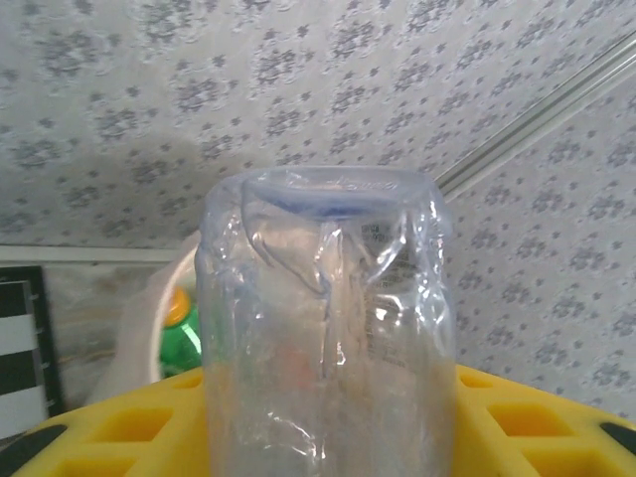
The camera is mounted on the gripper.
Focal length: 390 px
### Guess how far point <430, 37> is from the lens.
The depth is 44.6 cm.

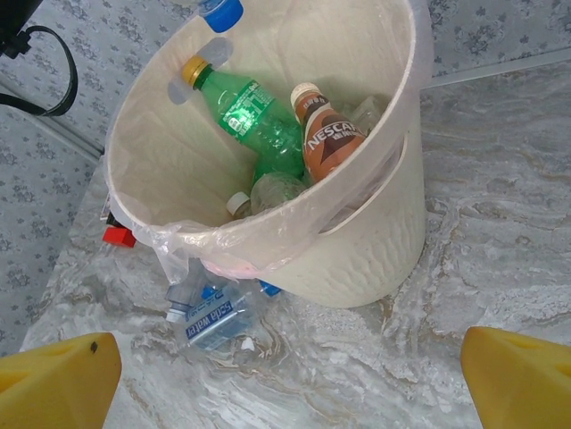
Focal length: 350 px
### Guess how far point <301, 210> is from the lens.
The depth is 19.5 cm.

